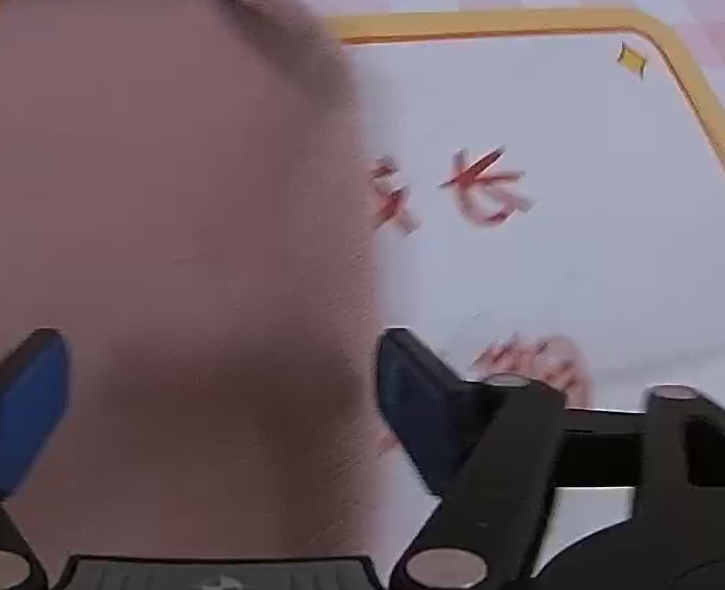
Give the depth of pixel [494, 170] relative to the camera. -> Around 23.3cm.
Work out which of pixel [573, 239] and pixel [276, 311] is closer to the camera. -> Should be pixel [276, 311].
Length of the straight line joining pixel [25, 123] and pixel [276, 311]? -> About 9.6cm.
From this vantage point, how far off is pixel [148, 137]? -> Maybe 21.1cm.
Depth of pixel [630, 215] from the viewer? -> Pixel [630, 215] sits about 23.2cm away.
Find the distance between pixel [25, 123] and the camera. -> Roughly 20.8cm from the viewpoint.
